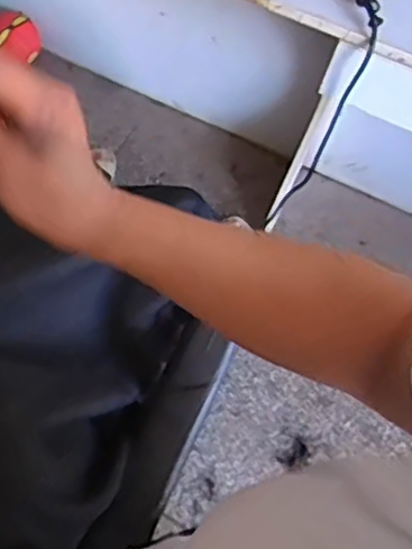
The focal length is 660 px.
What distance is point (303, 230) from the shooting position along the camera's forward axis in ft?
5.433

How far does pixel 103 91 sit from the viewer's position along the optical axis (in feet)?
6.011

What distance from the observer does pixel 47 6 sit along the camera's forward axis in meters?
1.673

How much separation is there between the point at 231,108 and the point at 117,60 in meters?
0.349

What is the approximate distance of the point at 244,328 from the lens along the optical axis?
401 mm

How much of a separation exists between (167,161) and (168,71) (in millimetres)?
244

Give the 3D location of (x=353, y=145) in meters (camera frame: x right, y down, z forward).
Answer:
(0.339, -0.306, 1.563)

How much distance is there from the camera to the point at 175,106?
5.716 ft

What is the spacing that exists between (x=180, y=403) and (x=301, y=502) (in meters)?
0.483

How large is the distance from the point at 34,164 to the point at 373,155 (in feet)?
4.443

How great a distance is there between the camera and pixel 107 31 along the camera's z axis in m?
1.654

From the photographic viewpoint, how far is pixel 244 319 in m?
0.395

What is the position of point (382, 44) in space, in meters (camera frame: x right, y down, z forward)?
(0.255, -0.334, 0.947)

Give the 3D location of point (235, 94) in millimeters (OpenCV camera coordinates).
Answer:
(74, -446, 1611)

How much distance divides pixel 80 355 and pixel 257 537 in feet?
1.567

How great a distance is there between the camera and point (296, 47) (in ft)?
4.509

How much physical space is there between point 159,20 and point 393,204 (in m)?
0.730

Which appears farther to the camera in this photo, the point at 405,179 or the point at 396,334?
the point at 405,179

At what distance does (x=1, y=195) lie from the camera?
331 mm
